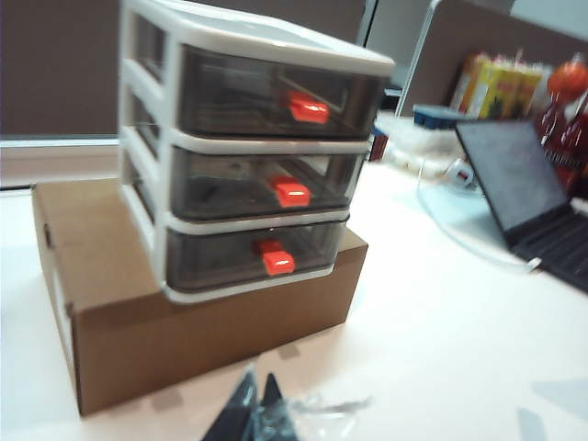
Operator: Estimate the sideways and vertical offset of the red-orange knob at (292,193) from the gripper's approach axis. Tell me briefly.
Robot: You'd move 0.2 cm right and 2.5 cm down.
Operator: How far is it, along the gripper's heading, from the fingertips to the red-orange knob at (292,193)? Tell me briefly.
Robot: The red-orange knob at (292,193): 15.8 cm.
